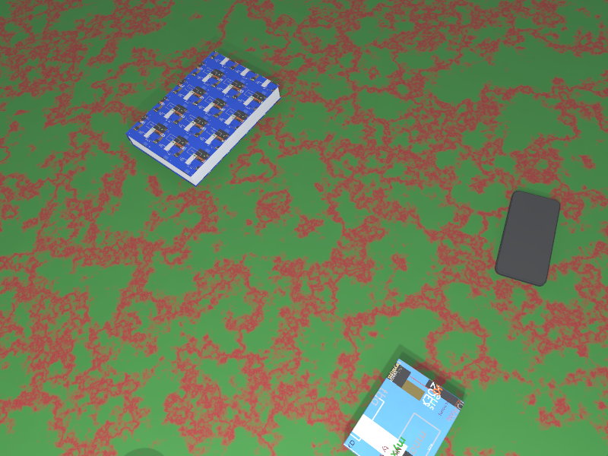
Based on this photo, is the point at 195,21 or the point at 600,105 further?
the point at 195,21

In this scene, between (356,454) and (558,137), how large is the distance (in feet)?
1.959

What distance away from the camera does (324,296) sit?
2.453 feet

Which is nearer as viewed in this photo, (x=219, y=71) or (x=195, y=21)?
(x=219, y=71)

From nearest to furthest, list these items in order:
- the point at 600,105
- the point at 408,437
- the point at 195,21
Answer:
1. the point at 408,437
2. the point at 600,105
3. the point at 195,21

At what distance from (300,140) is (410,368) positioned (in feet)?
1.399

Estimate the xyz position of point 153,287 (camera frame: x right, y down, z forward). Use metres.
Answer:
(-0.231, 0.091, 0.778)

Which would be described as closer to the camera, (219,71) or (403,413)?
(403,413)

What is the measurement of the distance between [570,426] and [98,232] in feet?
2.426

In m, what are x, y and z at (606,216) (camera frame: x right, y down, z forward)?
(0.456, -0.017, 0.767)

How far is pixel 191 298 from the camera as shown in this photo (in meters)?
0.764

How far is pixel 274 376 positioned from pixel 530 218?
44.6 centimetres

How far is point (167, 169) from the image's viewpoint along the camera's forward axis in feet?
2.884

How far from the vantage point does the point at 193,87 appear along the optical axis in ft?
3.013

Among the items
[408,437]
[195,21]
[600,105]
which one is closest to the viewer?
[408,437]

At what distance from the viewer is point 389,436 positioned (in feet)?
2.075

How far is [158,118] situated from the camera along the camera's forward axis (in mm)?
892

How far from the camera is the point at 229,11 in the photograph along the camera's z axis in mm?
1053

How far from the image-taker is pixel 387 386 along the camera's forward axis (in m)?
0.660

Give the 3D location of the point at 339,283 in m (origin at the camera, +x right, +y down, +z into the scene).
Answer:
(0.053, 0.082, 0.755)

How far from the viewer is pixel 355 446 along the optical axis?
0.631 meters

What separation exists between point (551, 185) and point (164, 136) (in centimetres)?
63.9

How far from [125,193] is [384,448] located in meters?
0.572
